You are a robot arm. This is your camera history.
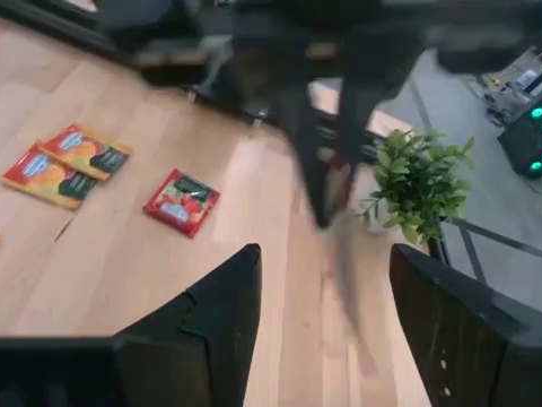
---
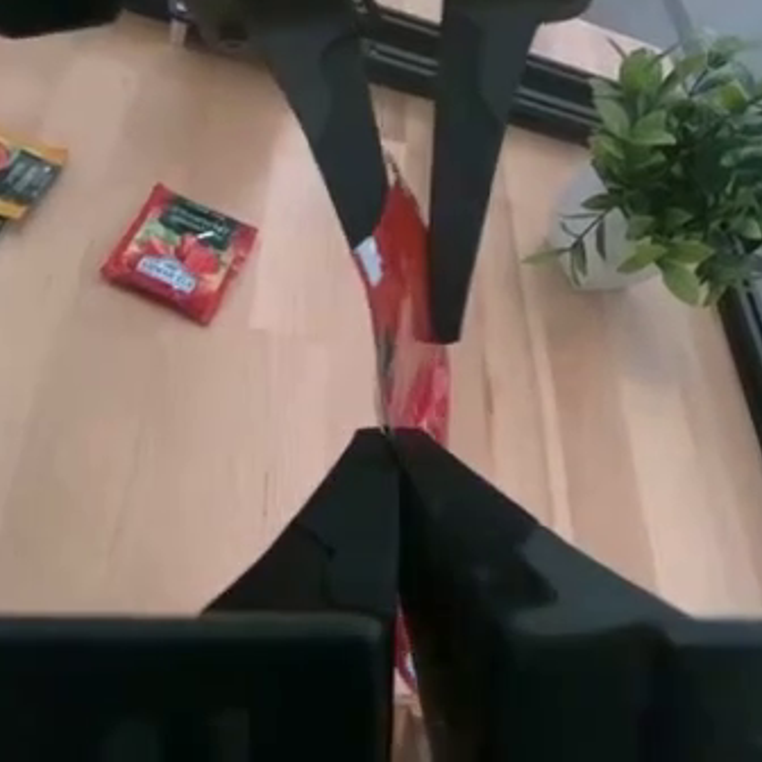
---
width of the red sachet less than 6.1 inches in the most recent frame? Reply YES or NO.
YES
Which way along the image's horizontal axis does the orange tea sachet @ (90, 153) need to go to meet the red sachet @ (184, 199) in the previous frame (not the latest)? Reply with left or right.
right
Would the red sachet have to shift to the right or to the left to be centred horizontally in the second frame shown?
right
